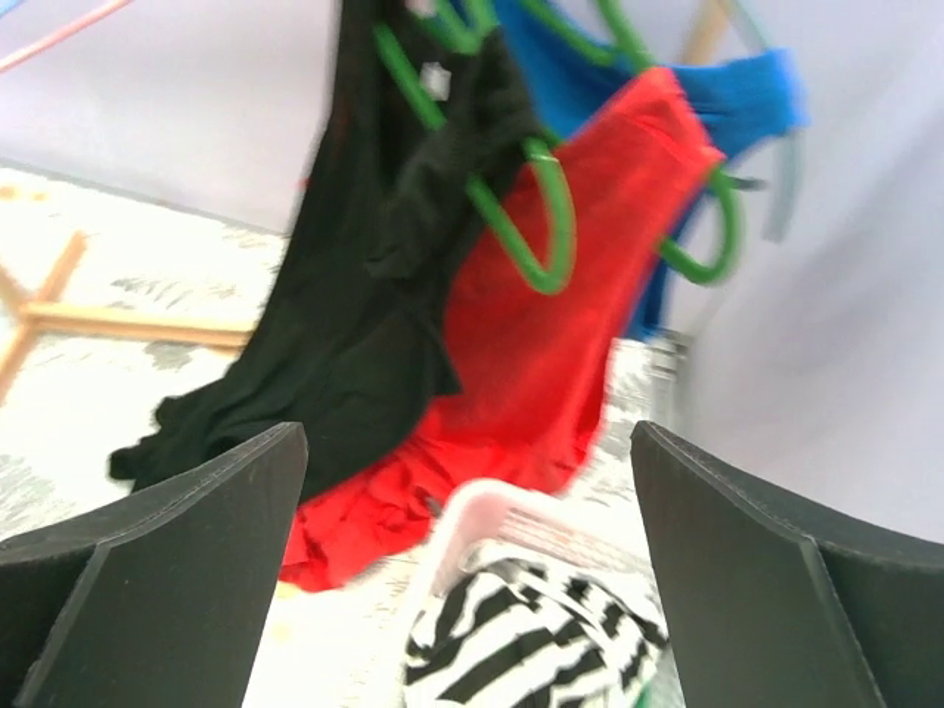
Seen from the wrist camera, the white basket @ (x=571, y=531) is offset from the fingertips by 8.7 cm right.
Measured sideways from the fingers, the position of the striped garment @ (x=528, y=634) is 4.5 cm right.
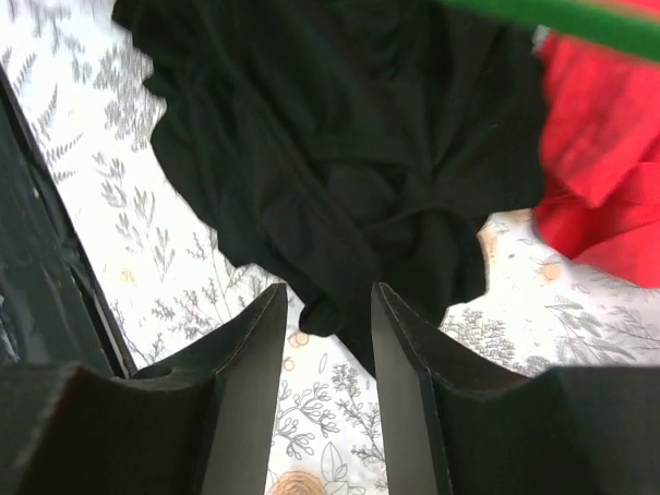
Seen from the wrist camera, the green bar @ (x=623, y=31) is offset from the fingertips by 8.1 cm right.
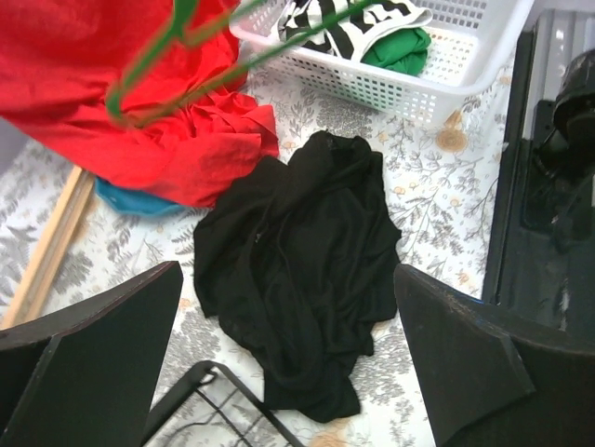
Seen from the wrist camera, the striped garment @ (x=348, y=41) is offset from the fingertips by 7.7 cm right.
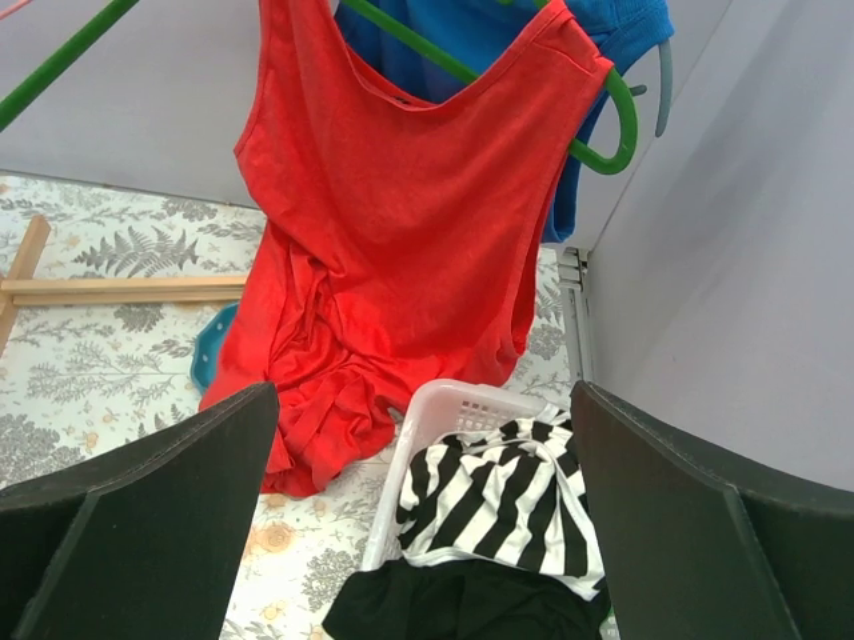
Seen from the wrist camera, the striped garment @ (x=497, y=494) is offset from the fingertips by 6.4 cm right.
